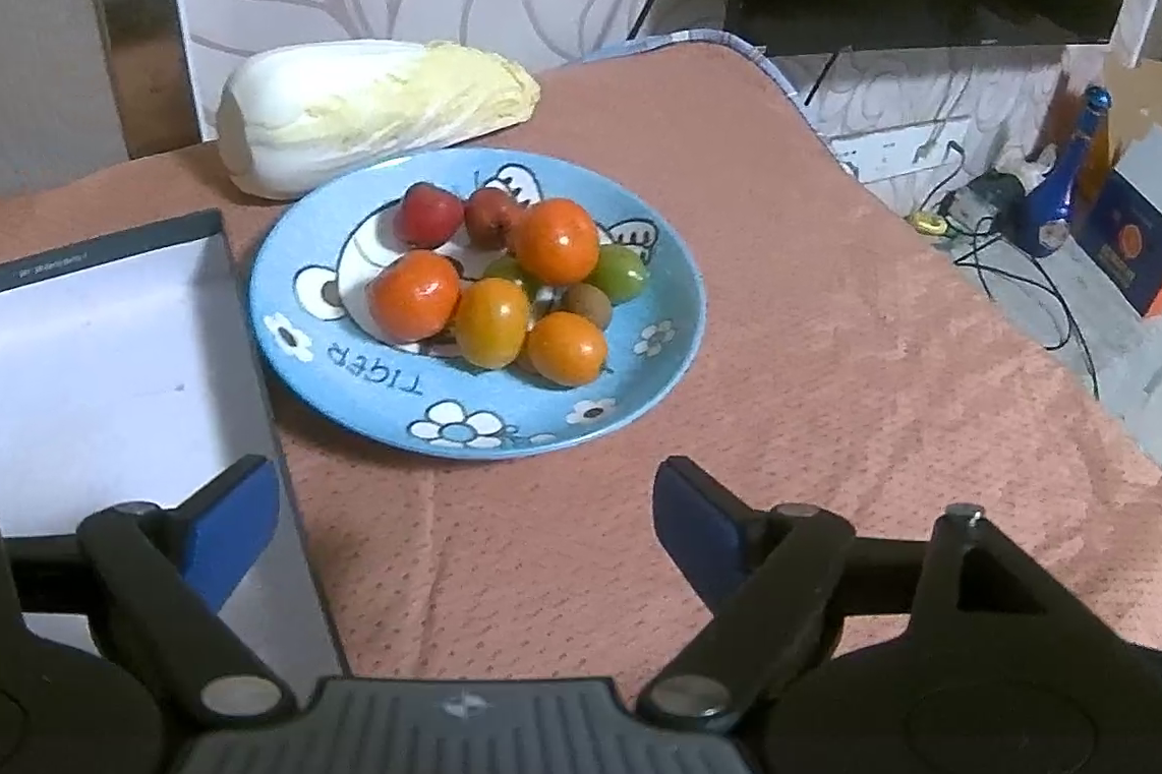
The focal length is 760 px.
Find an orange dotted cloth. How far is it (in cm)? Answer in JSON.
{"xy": [856, 381], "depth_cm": 32.5}
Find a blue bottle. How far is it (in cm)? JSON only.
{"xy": [1048, 206], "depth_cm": 94.3}
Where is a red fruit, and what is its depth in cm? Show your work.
Pixel: (426, 221)
Edge pixels: (401, 205), (456, 231)
Span in pixels = √((456 - 401)² + (231 - 205)²) = 61 px
True span ≈ 2.9 cm
Depth = focal length · true span / span in pixels = 760 · 2.9 / 61 = 36.1 cm
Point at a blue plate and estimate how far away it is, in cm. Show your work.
Pixel: (420, 400)
Edge pixels: (249, 303), (704, 303)
Span in pixels = 704 - 249 = 455 px
True span ≈ 19.5 cm
Depth = focal length · true span / span in pixels = 760 · 19.5 / 455 = 32.6 cm
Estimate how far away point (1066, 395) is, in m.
0.32
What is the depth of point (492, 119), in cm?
45.3
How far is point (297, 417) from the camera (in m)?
0.30
